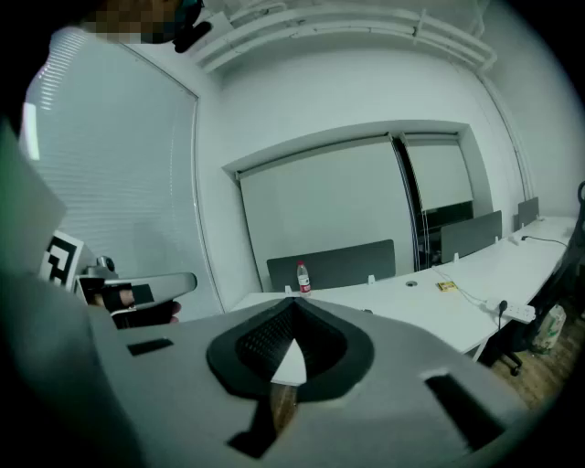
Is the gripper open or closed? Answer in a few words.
It looks closed.

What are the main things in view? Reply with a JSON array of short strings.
["gripper", "bottle", "white desk", "dark desk dividers", "window blinds", "power strip", "cables", "bag", "black and white marker"]

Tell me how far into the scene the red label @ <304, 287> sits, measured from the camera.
Approximately 0.776 metres.

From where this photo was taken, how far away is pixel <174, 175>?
Approximately 0.618 metres.

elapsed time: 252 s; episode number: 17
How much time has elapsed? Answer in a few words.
252 s

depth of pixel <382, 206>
Approximately 0.862 metres.

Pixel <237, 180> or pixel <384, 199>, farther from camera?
Pixel <237, 180>.

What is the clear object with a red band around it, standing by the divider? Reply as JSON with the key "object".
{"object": "bottle"}

